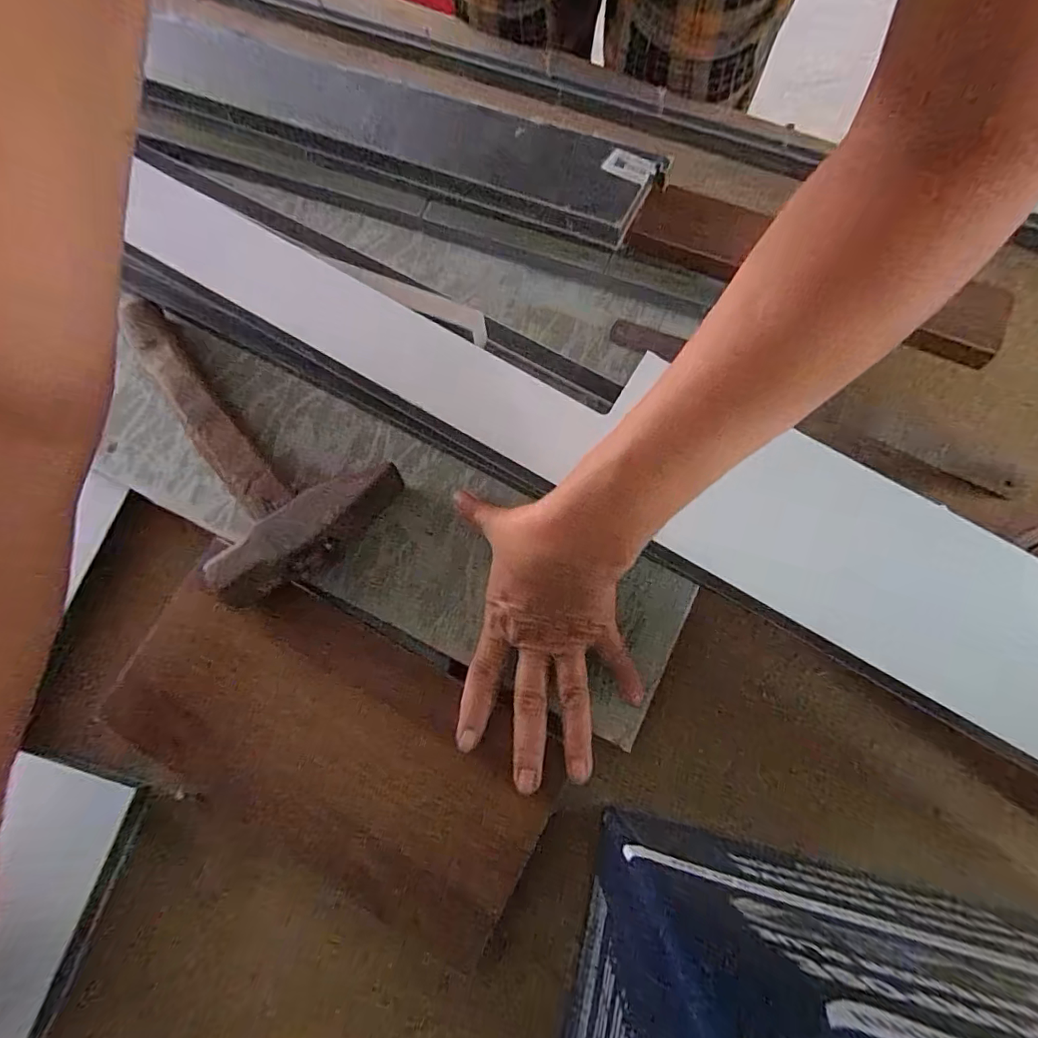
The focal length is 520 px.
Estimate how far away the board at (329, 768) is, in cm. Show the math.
Opposite edges: (145, 634), (528, 861)
Real size across the view ≈ 27.0 cm
Size in the image = √((528 − 145)² + (861 − 634)²) = 445 px
Depth = focal length × real size ÷ size in the image = 520 × 27.0 ÷ 445 = 31.6 cm
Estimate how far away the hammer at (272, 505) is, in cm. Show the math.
Opposite edges: (120, 297), (403, 487)
Real size across the view ≈ 23.2 cm
Size in the image = √((403 − 120)² + (487 − 297)²) = 341 px
Depth = focal length × real size ÷ size in the image = 520 × 23.2 ÷ 341 = 35.4 cm
